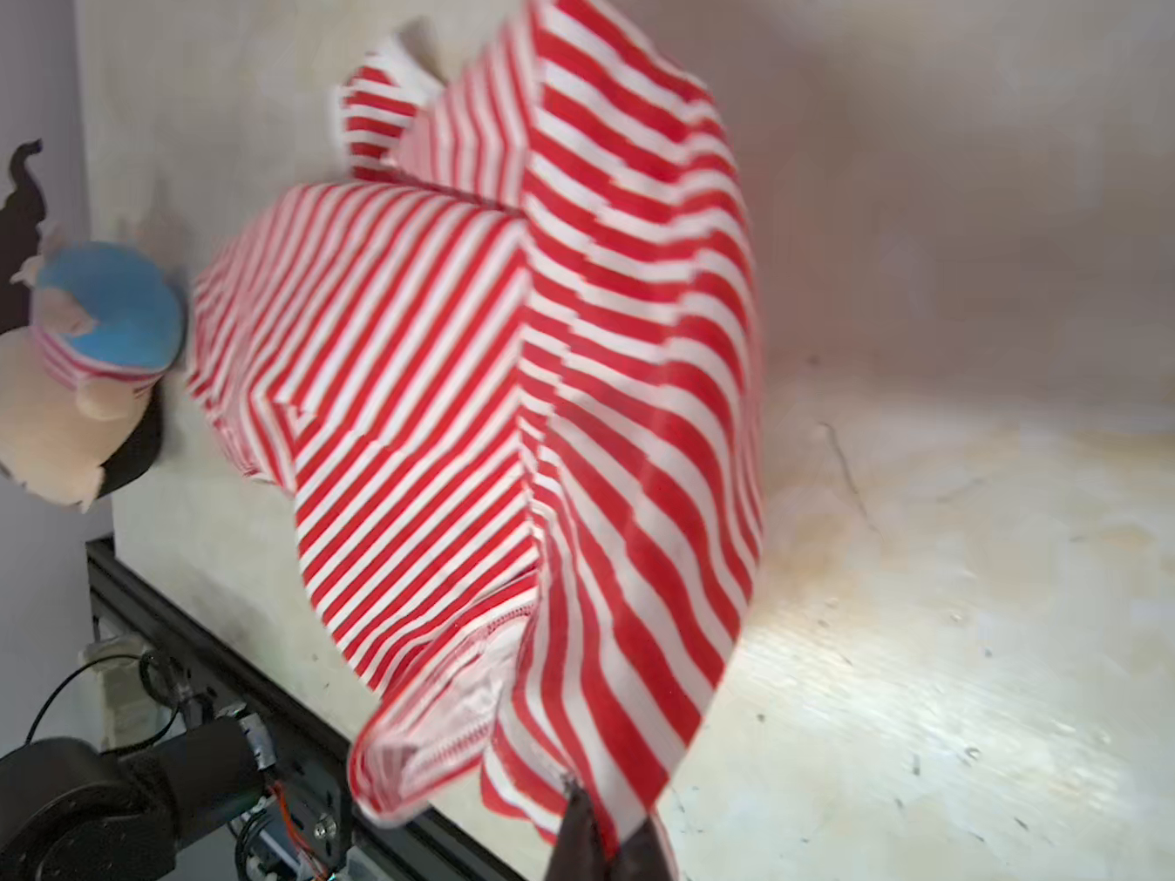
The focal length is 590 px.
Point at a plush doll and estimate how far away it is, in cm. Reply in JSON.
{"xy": [74, 367], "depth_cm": 36.0}
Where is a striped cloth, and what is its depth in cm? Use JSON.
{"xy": [475, 342], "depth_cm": 22.1}
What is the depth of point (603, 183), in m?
0.161
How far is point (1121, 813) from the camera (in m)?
0.163
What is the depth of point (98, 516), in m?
0.566
